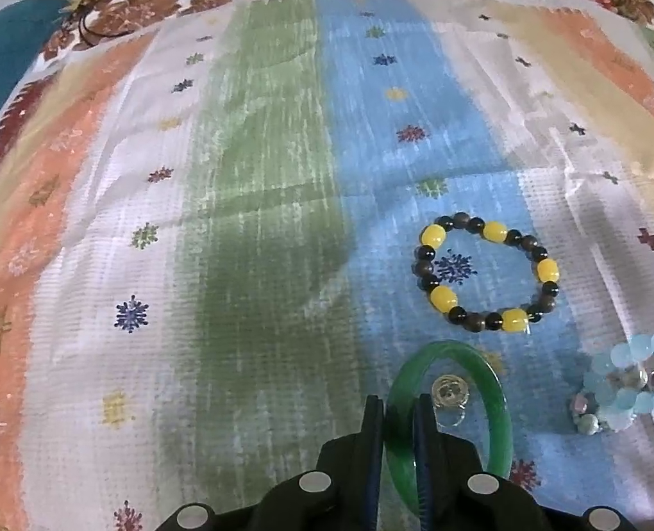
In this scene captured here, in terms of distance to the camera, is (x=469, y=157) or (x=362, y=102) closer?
(x=469, y=157)

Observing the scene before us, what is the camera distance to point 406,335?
0.628ft

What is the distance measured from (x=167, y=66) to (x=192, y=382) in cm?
35.2

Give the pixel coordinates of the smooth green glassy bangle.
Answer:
[497, 423]

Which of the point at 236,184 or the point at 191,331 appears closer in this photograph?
the point at 191,331

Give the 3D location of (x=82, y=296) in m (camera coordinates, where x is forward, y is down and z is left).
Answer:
(0.221, 0.015, 0.161)

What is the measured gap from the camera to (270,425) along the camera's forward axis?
0.170 meters

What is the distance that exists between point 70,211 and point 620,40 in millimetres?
709

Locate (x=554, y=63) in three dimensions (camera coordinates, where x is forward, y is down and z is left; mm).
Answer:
(335, -229, -230)

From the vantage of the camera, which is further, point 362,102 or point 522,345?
point 362,102

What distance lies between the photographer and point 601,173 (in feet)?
0.777

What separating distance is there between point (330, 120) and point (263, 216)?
0.330 ft

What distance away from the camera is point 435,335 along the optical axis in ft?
0.622

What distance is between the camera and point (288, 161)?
26.7cm

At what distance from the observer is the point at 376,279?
21.0 cm

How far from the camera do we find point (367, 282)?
21.0 cm

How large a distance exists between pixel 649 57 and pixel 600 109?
0.954ft

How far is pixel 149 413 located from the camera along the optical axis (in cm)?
17.6
